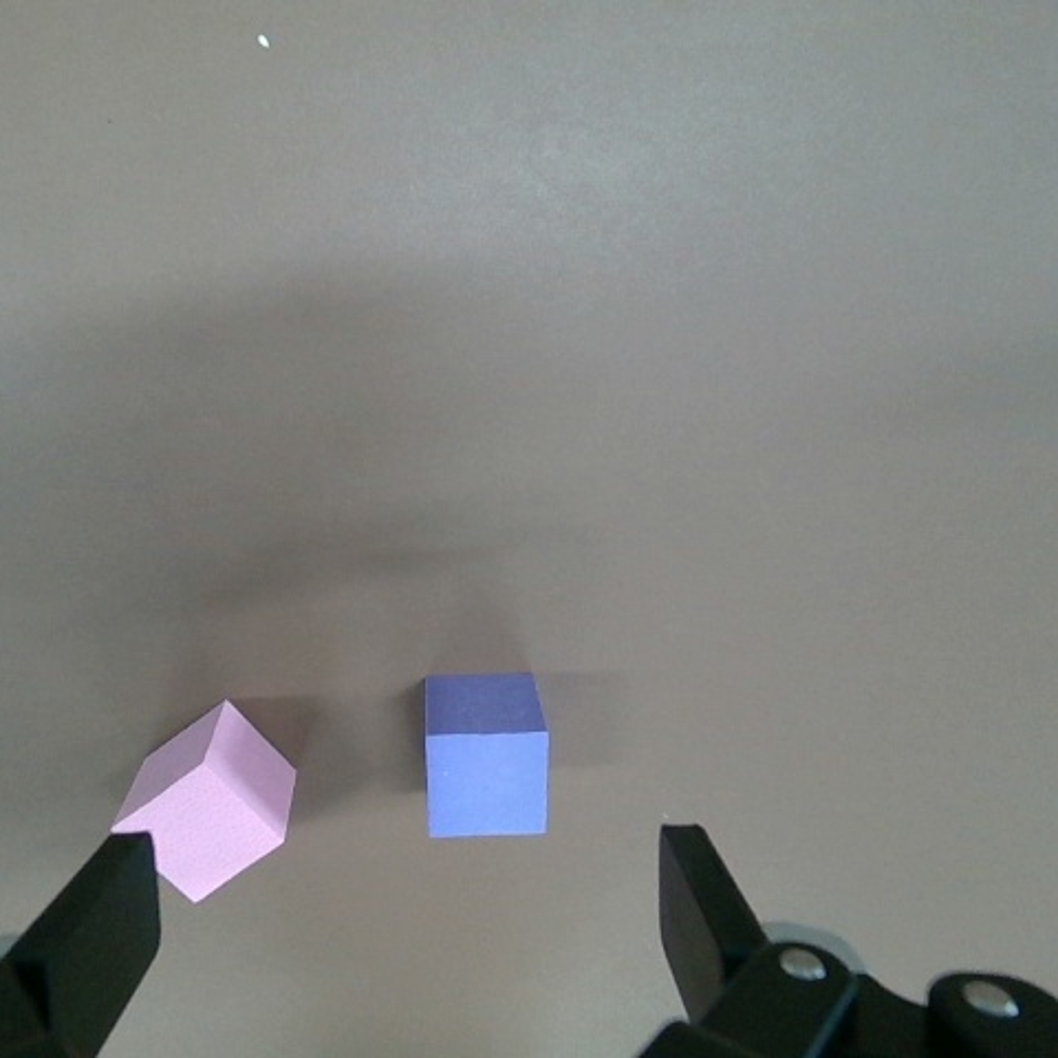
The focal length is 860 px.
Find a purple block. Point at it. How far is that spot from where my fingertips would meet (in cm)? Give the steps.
Where the fingertips would meet: at (409, 843), depth ≈ 16.4 cm
Purple block: at (488, 732), depth ≈ 41.3 cm
Forward = object depth − fingertip depth = 41.3 − 16.4 = 24.9 cm
Right of the fingertips ≈ 2.2 cm
Down from the fingertips ≈ 3.7 cm
Distance = √(forward² + right² + down²) = √(24.9² + 2.2² + 3.7²) = 25.3 cm
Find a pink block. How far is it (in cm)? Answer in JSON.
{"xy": [212, 794], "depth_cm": 41.0}
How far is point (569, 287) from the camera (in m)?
0.40
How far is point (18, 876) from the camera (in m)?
0.49
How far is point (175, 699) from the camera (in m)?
0.46
